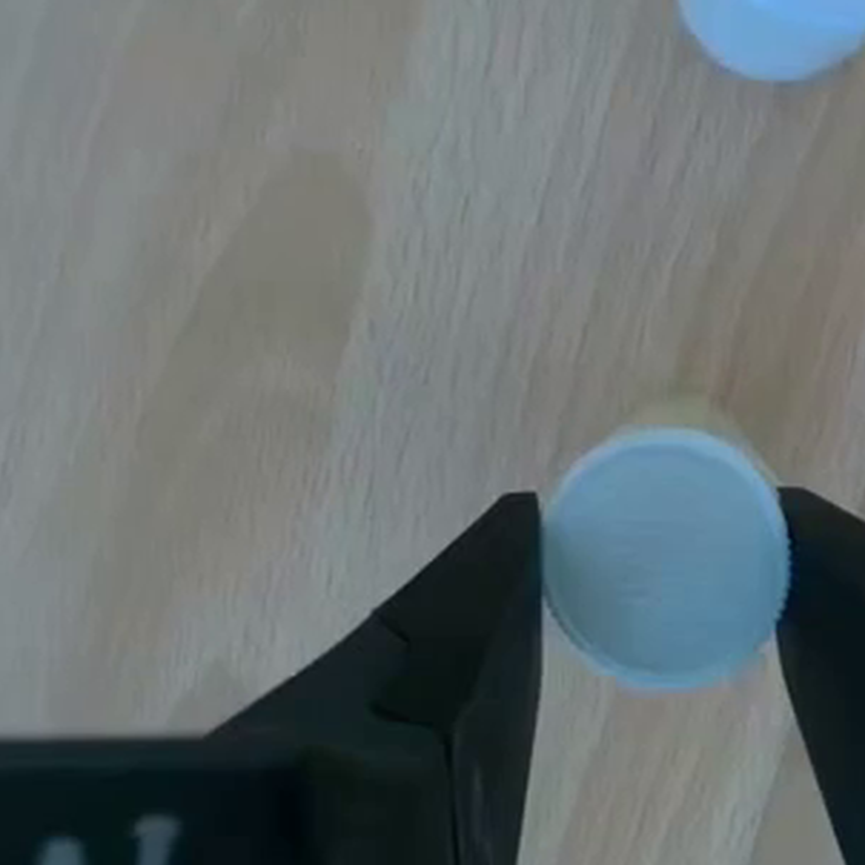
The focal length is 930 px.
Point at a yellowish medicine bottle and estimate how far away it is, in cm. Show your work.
Position in the image: (654, 557)
Opposite edges: (568, 637), (772, 474)
Span in pixels = √((772 − 568)² + (637 − 474)²) = 261 px
True span ≈ 2.8 cm
Distance from the camera = focal length × true span ÷ span in pixels = 930 × 2.8 ÷ 261 = 10.0 cm
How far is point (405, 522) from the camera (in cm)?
16.5
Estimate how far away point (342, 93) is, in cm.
15.7
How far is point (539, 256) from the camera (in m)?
0.158
